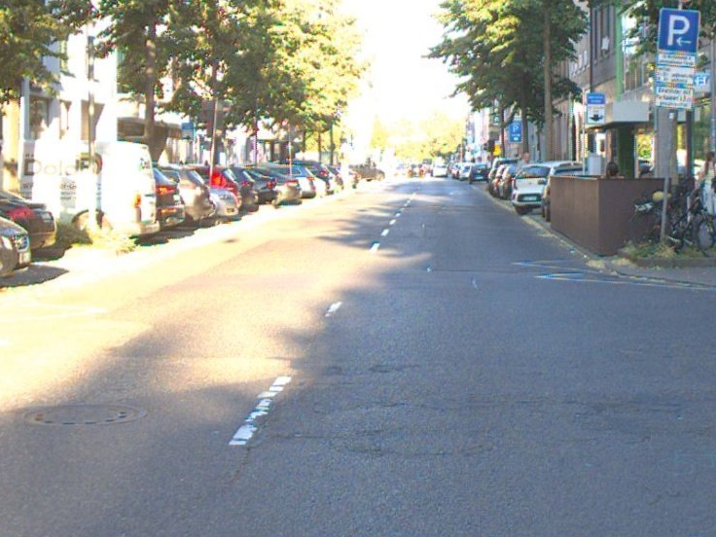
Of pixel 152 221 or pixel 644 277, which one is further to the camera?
pixel 152 221

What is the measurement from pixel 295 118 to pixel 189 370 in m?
61.6

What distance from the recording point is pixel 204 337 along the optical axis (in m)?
14.5

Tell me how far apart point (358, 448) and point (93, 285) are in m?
14.0

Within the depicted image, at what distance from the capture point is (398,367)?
1228cm

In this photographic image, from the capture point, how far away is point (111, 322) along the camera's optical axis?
16106 millimetres

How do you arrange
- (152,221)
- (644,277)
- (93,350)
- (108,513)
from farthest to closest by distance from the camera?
(152,221) → (644,277) → (93,350) → (108,513)

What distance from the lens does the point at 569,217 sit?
109 ft

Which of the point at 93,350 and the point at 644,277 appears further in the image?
the point at 644,277

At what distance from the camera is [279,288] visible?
2021 cm

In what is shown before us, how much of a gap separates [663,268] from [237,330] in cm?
950

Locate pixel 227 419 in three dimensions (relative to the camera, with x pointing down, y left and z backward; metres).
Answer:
(0.86, 0.78, -9.61)

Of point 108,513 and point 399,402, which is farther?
point 399,402

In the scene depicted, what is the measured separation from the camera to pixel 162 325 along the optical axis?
624 inches

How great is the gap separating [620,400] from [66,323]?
747cm

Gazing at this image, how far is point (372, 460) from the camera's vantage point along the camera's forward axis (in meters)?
8.36

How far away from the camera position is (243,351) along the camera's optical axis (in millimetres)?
13430

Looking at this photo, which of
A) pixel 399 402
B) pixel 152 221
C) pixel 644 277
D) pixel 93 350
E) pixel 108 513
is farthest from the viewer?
pixel 152 221

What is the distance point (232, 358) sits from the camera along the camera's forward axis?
12.9 m

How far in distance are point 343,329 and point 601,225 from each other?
1205 centimetres

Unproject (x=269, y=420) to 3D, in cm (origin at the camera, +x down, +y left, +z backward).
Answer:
(87, 52, -956)

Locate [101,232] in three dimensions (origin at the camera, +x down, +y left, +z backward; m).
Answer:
(-0.61, 4.49, -28.00)

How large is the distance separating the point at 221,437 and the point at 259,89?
145ft
